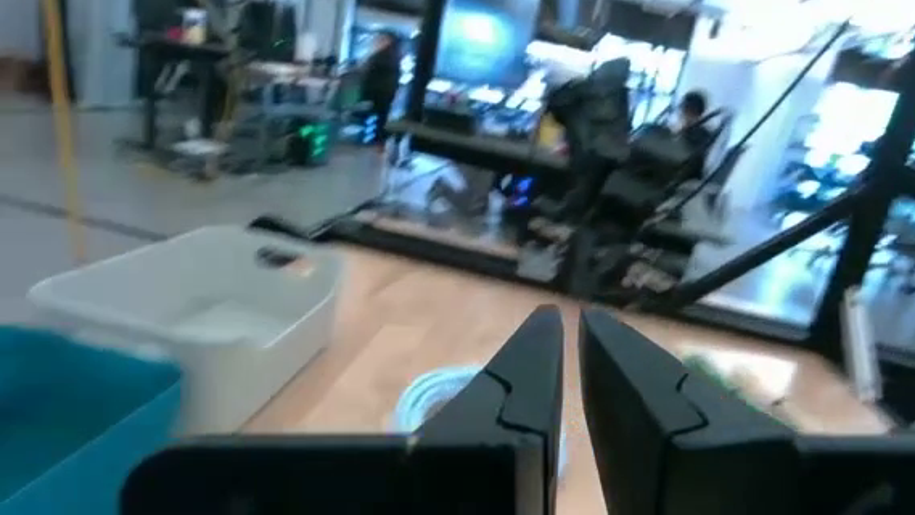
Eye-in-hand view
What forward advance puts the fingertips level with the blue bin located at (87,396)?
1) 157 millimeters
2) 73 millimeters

1

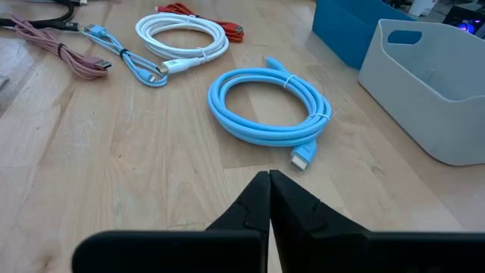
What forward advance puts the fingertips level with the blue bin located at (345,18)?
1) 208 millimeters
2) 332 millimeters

2

